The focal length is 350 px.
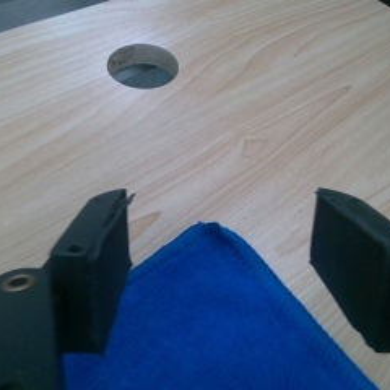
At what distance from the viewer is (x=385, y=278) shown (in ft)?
0.238

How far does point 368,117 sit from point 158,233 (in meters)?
0.167

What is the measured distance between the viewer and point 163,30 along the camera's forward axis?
0.272 meters

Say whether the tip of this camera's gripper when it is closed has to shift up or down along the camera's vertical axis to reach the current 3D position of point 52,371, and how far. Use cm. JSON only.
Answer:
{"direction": "down", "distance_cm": 1.7}

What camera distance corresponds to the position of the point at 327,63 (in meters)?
0.272

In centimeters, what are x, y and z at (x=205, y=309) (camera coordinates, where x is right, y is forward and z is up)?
(0.4, 15.0, -4.9)

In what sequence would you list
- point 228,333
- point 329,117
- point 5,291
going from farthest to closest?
point 329,117 > point 228,333 > point 5,291

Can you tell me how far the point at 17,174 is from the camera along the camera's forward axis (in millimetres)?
183

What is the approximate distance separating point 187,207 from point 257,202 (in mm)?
38

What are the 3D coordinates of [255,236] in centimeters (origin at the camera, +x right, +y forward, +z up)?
(3.1, 18.0, -2.1)

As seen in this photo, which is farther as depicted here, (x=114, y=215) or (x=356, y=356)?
(x=356, y=356)

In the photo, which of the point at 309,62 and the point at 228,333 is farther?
the point at 309,62

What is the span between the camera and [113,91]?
226mm

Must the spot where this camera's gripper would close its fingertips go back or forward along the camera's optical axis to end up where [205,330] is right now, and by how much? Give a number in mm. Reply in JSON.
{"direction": "forward", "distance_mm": 32}

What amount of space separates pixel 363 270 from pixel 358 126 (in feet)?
0.597

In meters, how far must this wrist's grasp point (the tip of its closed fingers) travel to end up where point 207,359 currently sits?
0.064

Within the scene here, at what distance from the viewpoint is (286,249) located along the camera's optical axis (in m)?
0.178

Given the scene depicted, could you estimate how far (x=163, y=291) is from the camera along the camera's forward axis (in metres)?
0.151

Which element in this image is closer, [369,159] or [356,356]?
[356,356]

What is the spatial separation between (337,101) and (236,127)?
81mm

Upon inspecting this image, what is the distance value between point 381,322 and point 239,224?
10.9 centimetres

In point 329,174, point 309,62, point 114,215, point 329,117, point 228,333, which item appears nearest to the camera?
point 114,215

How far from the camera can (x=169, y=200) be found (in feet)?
0.608

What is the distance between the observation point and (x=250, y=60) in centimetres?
26.2

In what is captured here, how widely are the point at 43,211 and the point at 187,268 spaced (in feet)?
0.255

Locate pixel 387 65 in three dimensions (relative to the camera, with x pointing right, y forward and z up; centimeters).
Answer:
(15.1, 28.0, 10.2)

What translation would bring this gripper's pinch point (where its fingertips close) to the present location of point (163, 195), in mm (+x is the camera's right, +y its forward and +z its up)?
(-23, 73, 7)
